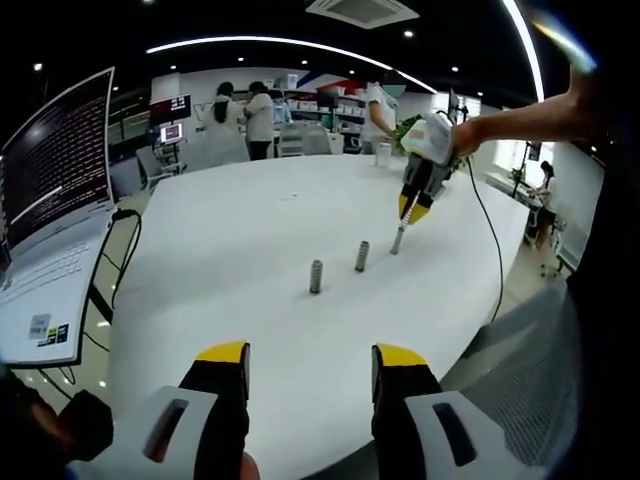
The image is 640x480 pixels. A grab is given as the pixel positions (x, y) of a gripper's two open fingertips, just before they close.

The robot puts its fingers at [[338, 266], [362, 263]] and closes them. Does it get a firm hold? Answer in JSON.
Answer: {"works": false, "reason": "finger_hits_object"}

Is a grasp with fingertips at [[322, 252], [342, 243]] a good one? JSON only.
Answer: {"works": false, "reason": "misses"}

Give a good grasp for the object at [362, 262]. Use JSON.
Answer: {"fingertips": [[351, 260], [371, 255]]}

